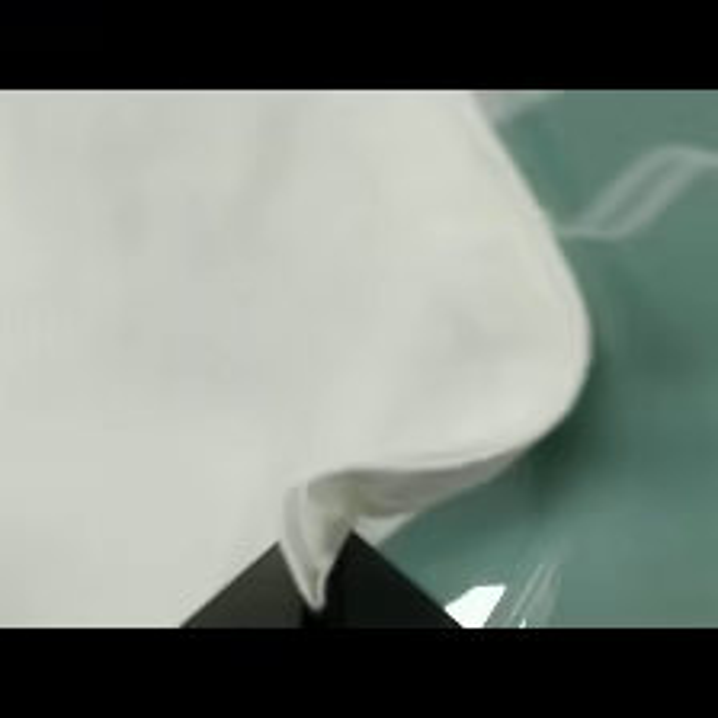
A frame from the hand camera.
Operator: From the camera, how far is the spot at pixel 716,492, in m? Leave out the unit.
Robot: 0.153
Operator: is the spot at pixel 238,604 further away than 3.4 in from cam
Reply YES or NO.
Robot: YES
